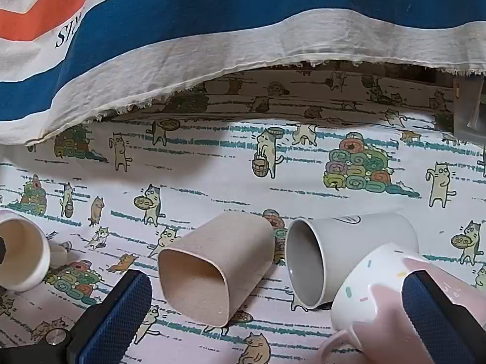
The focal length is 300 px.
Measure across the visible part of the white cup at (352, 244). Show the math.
Physical size ≈ 13.0 cm
Opposite edges: (288, 270), (409, 222)
Size in the image = √((409 - 288)² + (270 - 222)²) = 130 px
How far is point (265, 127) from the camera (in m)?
0.325
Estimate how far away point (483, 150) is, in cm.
29.2
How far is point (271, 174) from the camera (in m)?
0.335
